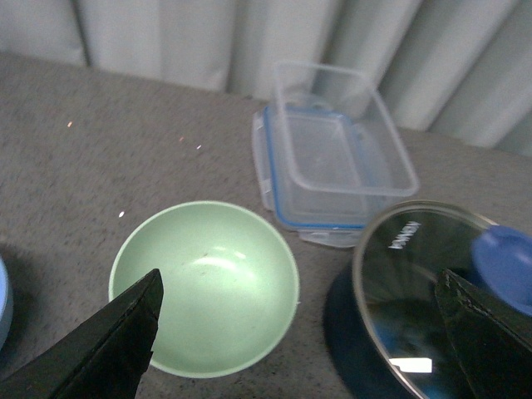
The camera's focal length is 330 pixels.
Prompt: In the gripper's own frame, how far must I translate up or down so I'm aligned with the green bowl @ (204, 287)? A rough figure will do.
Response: 13 centimeters down

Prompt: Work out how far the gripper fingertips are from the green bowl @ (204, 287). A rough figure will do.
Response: About 20 centimeters

